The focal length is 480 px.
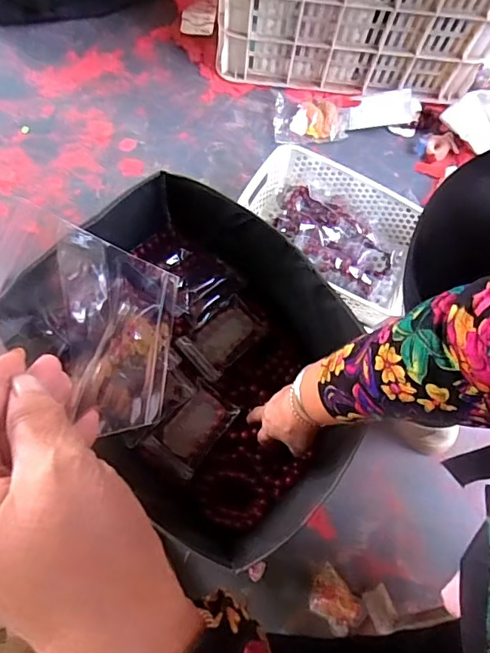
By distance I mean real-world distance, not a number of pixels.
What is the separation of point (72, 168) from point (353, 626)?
82.7 centimetres

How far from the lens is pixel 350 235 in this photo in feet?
2.490

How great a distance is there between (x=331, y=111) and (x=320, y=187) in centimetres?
21.1

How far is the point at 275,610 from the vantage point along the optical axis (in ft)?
2.087

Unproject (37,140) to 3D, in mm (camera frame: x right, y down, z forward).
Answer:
(-379, -340, 858)

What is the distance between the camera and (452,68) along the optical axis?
864 millimetres

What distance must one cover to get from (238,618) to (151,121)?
88.3 centimetres

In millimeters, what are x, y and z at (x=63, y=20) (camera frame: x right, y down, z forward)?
(-367, -620, 943)

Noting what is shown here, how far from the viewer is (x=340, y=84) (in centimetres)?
92.2

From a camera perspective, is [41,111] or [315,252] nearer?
[315,252]

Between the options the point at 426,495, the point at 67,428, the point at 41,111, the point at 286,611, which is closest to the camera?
the point at 67,428

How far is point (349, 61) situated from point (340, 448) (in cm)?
69.4

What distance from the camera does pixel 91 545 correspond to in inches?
6.06

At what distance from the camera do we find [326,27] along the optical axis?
0.814 m

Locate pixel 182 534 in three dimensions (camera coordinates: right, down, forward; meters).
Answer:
(-0.070, 0.234, 0.544)

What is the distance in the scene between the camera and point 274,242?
637mm

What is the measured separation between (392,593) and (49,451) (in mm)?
641

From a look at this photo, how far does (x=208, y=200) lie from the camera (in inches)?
24.84

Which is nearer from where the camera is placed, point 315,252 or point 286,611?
point 286,611

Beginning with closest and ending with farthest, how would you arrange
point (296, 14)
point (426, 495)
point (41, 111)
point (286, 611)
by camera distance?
point (286, 611), point (426, 495), point (296, 14), point (41, 111)

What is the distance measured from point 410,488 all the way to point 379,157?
587 mm

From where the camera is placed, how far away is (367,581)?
26.16 inches

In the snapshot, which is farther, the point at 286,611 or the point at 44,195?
the point at 44,195
